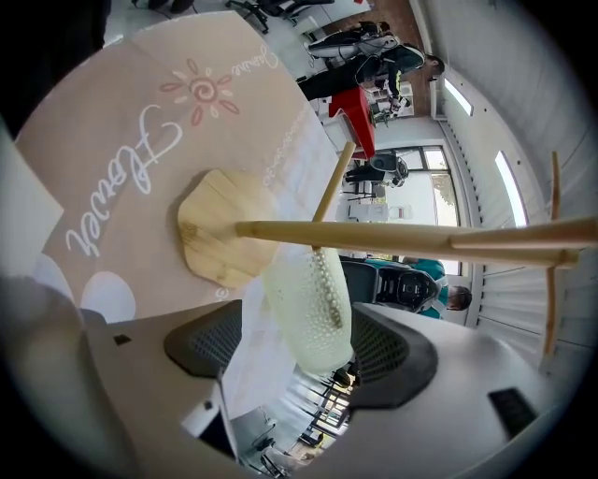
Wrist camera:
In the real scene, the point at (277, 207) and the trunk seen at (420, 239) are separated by 0.211 m, point to point.
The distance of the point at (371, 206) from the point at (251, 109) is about 3.172 m.
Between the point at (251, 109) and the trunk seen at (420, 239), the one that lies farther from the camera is the point at (251, 109).
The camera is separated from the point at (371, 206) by 2.828 m.
